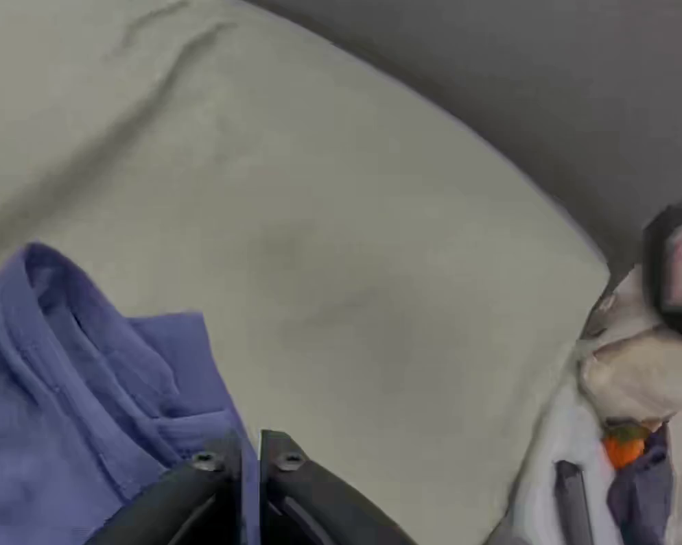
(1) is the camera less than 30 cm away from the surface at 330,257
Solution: Yes.
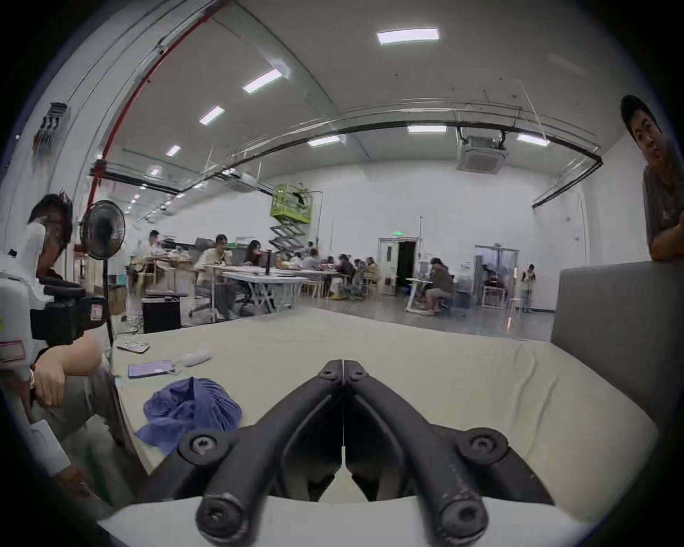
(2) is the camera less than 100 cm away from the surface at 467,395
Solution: Yes.
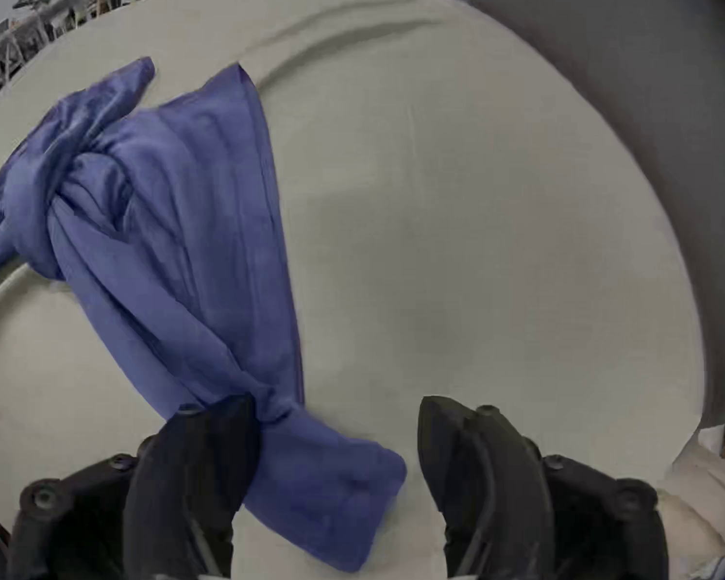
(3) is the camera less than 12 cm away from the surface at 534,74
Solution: No.
